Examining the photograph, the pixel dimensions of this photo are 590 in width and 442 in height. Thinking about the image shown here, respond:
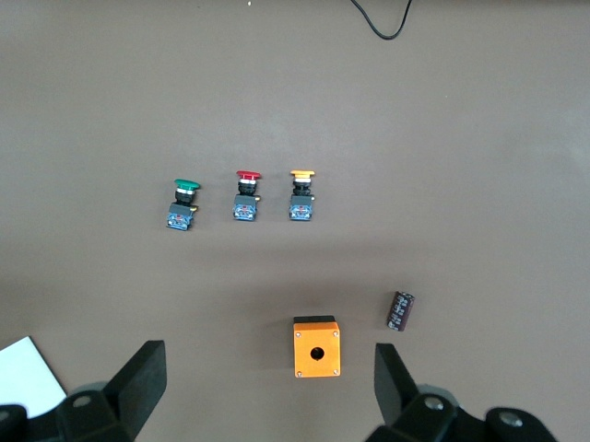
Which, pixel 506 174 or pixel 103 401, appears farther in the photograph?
pixel 506 174

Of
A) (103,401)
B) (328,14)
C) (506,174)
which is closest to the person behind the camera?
(103,401)

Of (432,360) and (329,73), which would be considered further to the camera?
(432,360)

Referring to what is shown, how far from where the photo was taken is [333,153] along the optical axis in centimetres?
59.1

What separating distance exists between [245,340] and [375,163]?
377 mm

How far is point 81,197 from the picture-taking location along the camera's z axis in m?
0.587

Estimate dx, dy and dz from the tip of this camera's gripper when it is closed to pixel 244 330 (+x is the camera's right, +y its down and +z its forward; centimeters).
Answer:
(-8.1, 12.8, 45.6)

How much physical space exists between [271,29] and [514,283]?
59.9 centimetres

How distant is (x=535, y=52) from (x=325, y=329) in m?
0.569

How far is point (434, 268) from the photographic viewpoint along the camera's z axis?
618 mm

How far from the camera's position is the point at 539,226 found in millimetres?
615

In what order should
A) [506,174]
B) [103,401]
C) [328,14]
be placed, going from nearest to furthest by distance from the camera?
[103,401], [328,14], [506,174]

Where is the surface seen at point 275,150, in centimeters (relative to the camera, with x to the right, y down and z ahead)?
(-3.6, -11.8, 58.8)

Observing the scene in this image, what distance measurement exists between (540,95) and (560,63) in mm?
60

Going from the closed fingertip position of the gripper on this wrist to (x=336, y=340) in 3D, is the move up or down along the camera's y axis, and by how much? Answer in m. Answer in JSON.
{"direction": "down", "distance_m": 0.126}

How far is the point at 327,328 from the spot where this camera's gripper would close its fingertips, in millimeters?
417

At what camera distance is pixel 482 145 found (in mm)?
597

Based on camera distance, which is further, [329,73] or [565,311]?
[565,311]

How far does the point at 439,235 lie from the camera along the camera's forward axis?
2.006ft

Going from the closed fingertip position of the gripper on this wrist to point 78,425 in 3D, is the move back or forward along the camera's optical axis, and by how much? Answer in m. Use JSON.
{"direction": "back", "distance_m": 0.068}

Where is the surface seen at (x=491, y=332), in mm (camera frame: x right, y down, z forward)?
(348, 198, 633)

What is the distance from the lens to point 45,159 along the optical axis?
1.898 ft

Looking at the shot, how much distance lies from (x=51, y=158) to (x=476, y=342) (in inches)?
31.20

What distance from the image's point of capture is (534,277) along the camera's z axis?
2.049 ft

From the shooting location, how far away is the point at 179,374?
62.4 cm

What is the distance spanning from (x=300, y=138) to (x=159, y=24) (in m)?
0.287

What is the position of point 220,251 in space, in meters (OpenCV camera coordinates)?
(-0.129, 0.050, 0.604)
